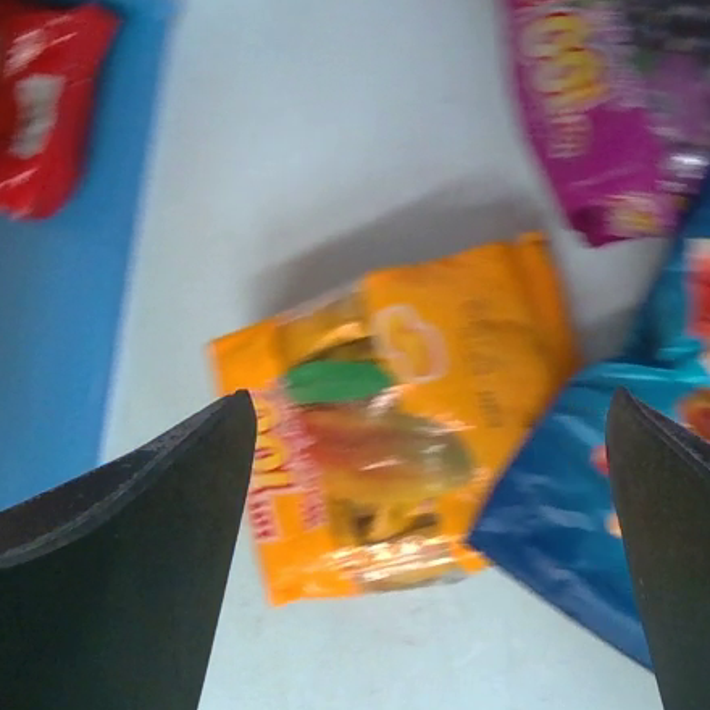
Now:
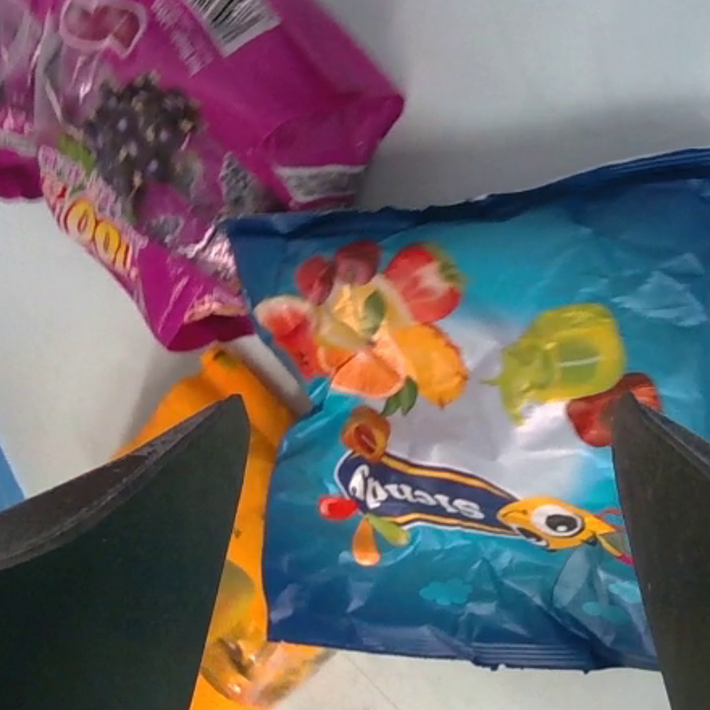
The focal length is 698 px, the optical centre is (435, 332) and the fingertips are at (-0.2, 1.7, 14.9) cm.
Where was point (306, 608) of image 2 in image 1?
[524, 537]
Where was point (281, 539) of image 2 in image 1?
[538, 458]
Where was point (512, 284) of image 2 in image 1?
out of view
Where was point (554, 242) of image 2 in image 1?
out of view
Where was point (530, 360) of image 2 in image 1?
out of view
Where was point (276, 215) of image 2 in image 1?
out of view
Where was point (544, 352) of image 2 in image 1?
out of view
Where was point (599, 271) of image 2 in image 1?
out of view
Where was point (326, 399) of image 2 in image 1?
[684, 362]
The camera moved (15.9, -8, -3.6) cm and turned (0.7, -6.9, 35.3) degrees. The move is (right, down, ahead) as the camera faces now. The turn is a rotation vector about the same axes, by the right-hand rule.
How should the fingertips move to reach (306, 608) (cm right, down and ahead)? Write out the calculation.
Same point in image 1: (524, 537)
Lens distortion: small
With the camera's turn undone = (524, 537) rotated by (-0.7, 6.9, -35.3) degrees = (716, 434)
Parallax in x = 716 − 306 = 410 px
Pixels from centre = 716 − 435 = 281 px
Depth = (focal length × move right − pixels from centre × move ahead) ÷ parallax = (698 × 15.9 − 281 × (-3.6)) ÷ 410 = (11098.2 − (-1011.6)) ÷ 410 = 12109.8 ÷ 410 = 29.5 cm
Right of the camera = (x − centre x) × depth ÷ focal length = (306 − 435) × 29.5 ÷ 698 = -5.5 cm
Down from the camera = (y − centre y) × depth ÷ focal length = (608 − 332) × 29.5 ÷ 698 = 11.7 cm
From the fingertips = (right, down, depth) − fingertips = (-5.5, 11.7, 29.5) − (-0.2, 1.7, 14.9) = (-5.3, 10.0, 14.6) cm
Between the fingers? no
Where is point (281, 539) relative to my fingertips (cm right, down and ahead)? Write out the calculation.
Same point in image 1: (538, 458)
Lens distortion: small
With the camera's turn undone = (538, 458) rotated by (-0.7, 6.9, -35.3) degrees = (680, 359)
Parallax in x = 680 − 281 = 399 px
Pixels from centre = 680 − 435 = 245 px
Depth = (focal length × move right − pixels from centre × move ahead) ÷ parallax = (698 × 15.9 − 245 × (-3.6)) ÷ 399 = (11098.2 − (-882)) ÷ 399 = 11980.2 ÷ 399 = 30.0 cm
Right of the camera = (x − centre x) × depth ÷ focal length = (281 − 435) × 30.0 ÷ 698 = -6.6 cm
Down from the camera = (y − centre y) × depth ÷ focal length = (539 − 332) × 30.0 ÷ 698 = 8.9 cm
From the fingertips = (right, down, depth) − fingertips = (-6.6, 8.9, 30.0) − (-0.2, 1.7, 14.9) = (-6.4, 7.2, 15.1) cm
Between the fingers? no
